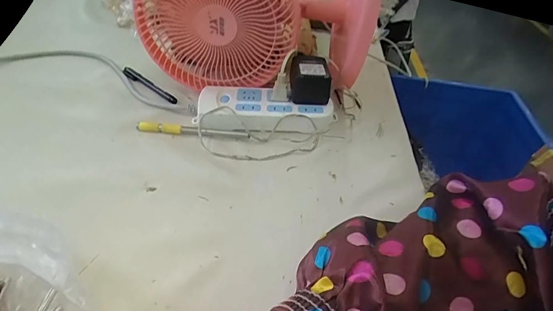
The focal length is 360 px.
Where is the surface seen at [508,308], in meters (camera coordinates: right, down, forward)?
(0.162, 0.107, 0.249)

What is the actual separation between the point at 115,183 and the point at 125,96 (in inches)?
7.57

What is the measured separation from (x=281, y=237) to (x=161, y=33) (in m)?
0.36

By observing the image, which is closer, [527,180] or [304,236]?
[527,180]

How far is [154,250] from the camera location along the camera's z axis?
332mm

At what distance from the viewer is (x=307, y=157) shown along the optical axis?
1.472 feet

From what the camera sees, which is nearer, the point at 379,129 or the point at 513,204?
the point at 513,204

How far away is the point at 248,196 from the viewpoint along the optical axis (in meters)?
0.39

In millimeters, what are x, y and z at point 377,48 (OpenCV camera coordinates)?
(216, -230, 764)

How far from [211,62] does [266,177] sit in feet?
0.69

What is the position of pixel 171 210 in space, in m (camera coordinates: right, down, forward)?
(-0.109, 0.057, 0.372)

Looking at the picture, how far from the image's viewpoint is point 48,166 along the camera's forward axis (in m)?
0.43

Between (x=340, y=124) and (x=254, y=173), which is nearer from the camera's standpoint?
(x=254, y=173)

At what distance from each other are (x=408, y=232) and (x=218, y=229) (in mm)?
181

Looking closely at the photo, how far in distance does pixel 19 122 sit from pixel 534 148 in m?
1.66

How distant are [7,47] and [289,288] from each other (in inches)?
33.08

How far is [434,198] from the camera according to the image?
0.30 meters

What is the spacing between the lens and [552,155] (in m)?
0.96

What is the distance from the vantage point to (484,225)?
27.3 centimetres

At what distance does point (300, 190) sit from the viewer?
40.9 cm

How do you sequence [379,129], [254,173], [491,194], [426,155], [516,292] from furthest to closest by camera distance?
[426,155], [379,129], [254,173], [491,194], [516,292]

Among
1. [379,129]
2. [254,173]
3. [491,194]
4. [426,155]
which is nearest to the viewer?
[491,194]

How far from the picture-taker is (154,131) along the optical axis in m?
0.47
